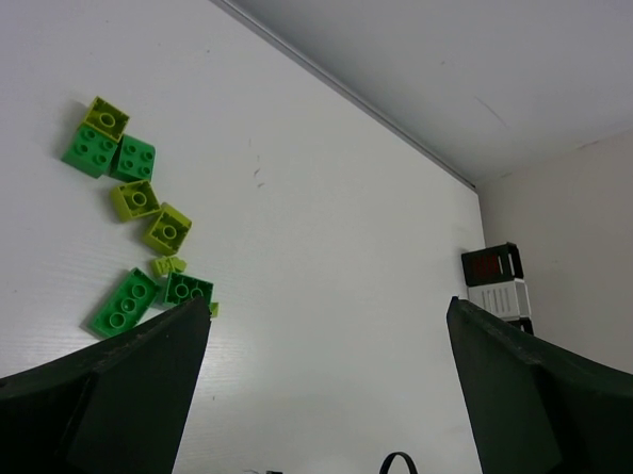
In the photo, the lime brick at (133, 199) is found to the left of the gripper.
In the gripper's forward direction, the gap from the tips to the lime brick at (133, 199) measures 21.4cm.
